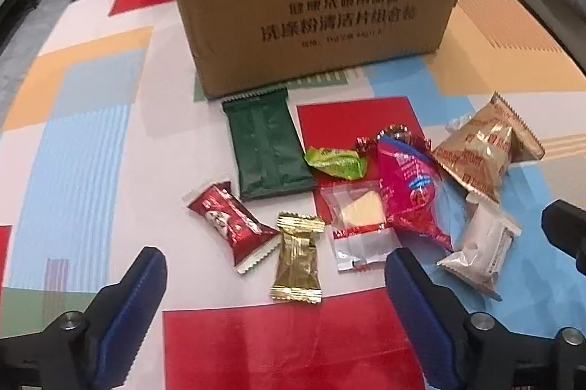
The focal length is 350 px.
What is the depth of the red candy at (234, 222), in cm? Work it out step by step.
Real span ≈ 5.8 cm
Edges: (206, 188), (264, 259)
Span in the image = √((264 − 206)² + (259 − 188)²) = 92 px
Depth = focal length × real span ÷ span in the image = 350 × 5.8 ÷ 92 = 22.1 cm
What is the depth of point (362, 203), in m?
0.214
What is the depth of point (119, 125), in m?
0.280
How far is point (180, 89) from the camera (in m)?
0.297
